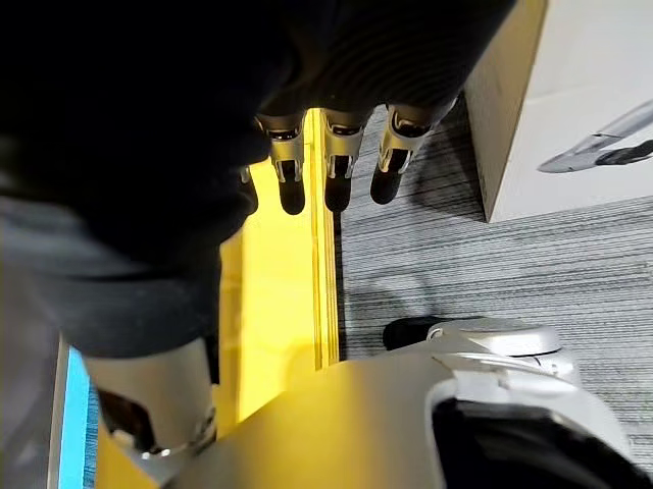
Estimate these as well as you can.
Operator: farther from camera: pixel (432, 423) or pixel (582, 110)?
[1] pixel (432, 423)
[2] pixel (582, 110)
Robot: 2
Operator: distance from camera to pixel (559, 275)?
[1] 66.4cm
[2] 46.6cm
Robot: 2
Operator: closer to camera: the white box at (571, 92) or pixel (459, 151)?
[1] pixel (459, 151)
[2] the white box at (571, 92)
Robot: 2
